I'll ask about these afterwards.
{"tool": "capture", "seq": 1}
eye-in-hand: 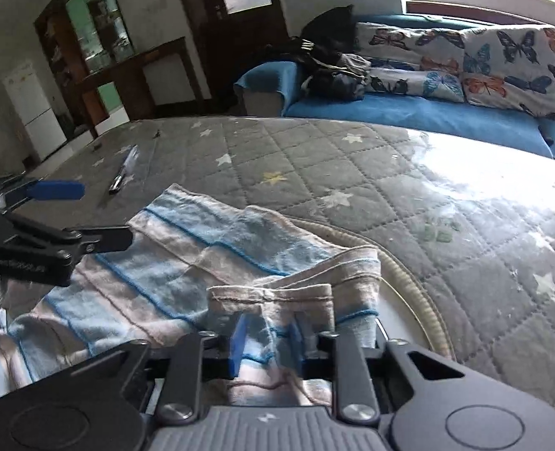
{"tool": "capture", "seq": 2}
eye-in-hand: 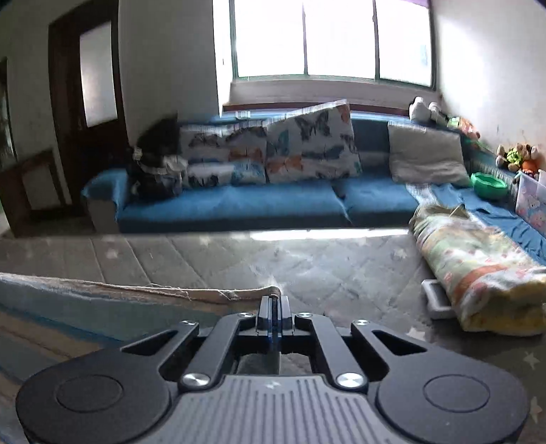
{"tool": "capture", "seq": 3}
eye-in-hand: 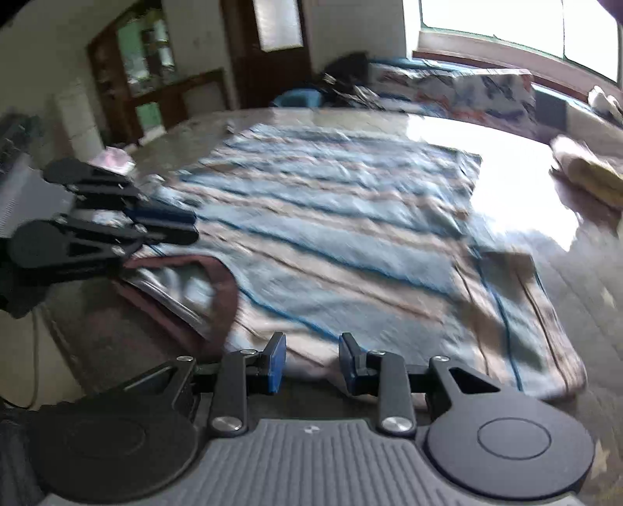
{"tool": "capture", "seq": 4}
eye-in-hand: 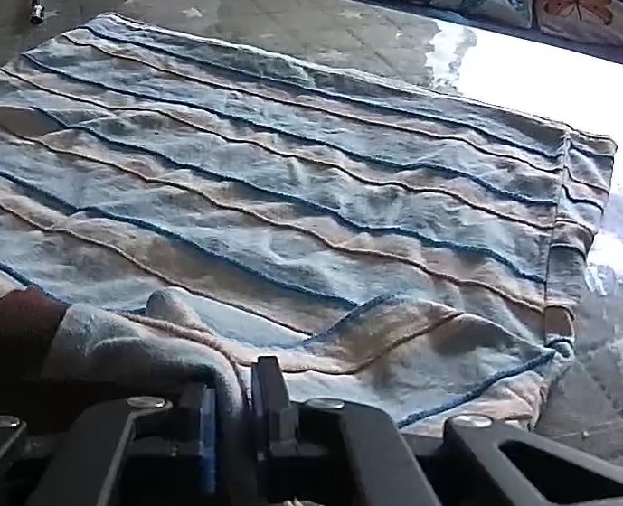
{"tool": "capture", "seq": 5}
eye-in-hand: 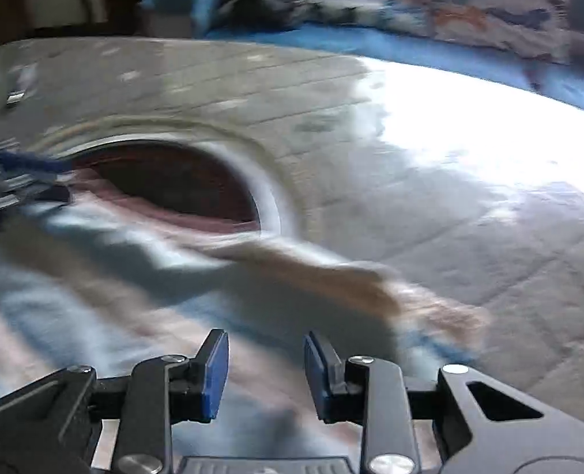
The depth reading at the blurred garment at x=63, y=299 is 22.1 cm.
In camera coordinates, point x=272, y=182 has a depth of 29.7 cm.
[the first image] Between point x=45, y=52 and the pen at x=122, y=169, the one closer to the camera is the pen at x=122, y=169.
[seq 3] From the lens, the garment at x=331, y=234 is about 25.5 cm away.
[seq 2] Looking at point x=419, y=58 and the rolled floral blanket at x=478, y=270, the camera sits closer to the rolled floral blanket at x=478, y=270.
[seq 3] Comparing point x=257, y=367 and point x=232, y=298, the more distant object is point x=232, y=298.
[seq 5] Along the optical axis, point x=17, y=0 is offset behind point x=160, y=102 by 192.4 cm.
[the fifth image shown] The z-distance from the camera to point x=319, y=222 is 26.7 cm.
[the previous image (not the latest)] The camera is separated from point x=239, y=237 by 32.6 cm.
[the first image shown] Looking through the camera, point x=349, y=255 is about 16.5 cm away.
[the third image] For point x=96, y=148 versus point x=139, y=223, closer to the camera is point x=139, y=223.
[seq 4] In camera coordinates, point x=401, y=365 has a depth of 25.7 cm.
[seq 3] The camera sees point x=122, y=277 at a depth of 24.8 cm.
